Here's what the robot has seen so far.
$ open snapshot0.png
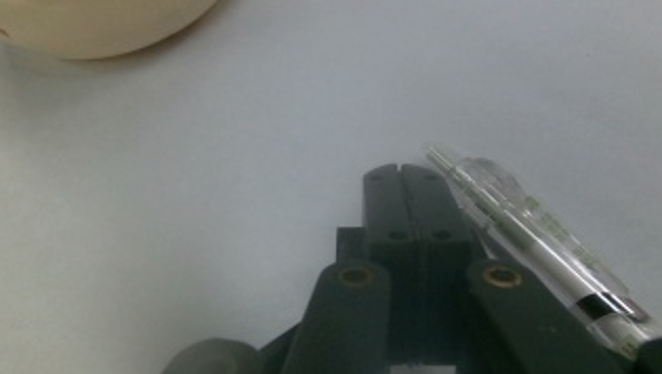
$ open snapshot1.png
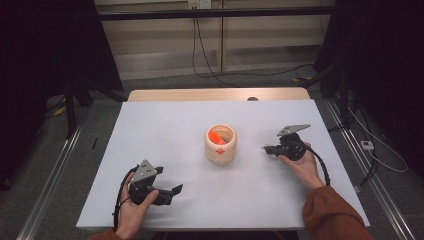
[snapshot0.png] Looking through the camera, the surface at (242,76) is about 6 inches away.
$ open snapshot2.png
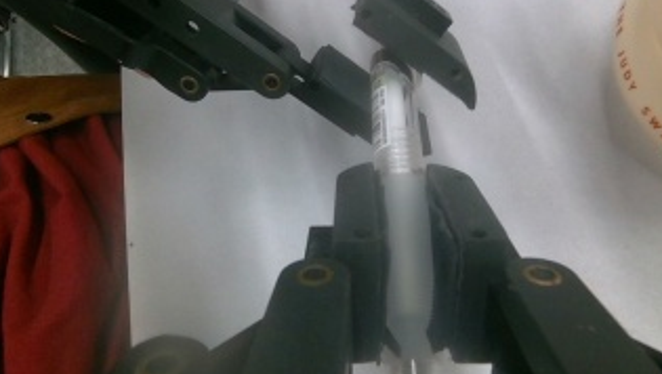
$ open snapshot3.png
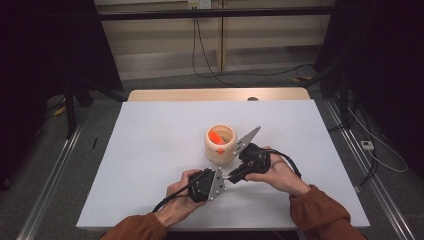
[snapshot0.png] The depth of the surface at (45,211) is 6 inches.
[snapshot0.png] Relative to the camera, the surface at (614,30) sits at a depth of 6 inches.
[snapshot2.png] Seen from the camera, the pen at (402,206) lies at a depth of 3 inches.
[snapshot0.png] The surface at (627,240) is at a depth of 4 inches.
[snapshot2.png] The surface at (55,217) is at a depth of 10 inches.
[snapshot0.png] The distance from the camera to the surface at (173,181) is 5 inches.
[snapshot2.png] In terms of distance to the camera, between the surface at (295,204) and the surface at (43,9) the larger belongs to the surface at (295,204).
